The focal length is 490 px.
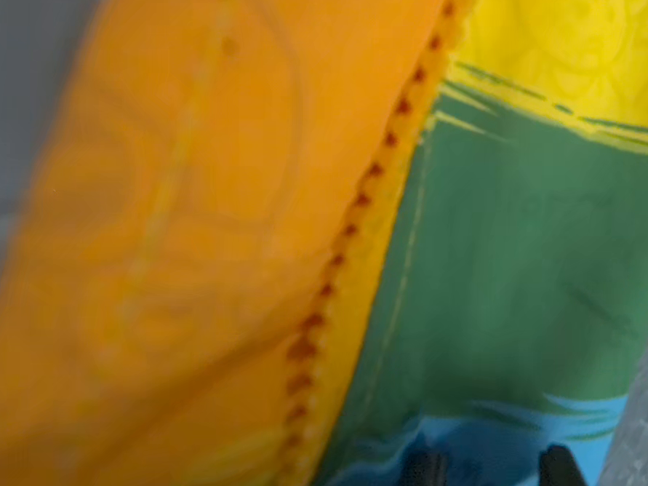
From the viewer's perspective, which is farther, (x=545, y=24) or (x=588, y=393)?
(x=588, y=393)

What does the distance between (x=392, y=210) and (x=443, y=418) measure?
39 mm

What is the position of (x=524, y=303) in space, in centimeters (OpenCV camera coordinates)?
(3.7, 1.1, 8.6)

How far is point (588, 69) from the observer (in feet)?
0.244

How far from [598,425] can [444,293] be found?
0.165 ft

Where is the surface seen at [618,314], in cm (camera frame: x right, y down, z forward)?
(6.0, 1.5, 9.1)

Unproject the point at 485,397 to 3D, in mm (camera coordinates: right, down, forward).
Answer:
(30, 27, 89)

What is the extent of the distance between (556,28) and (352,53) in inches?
1.44

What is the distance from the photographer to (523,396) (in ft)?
0.296

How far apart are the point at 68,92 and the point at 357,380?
0.053m

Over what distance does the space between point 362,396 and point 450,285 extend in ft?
0.072

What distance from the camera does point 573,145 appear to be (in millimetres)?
79

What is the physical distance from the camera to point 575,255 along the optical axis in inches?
3.36

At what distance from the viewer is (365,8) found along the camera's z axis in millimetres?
58

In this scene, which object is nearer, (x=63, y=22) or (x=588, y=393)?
(x=63, y=22)

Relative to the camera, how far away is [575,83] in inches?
2.94

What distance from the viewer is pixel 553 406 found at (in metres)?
0.092

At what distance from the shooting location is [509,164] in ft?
0.255

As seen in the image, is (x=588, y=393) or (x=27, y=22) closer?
(x=27, y=22)

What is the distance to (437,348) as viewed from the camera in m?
0.085
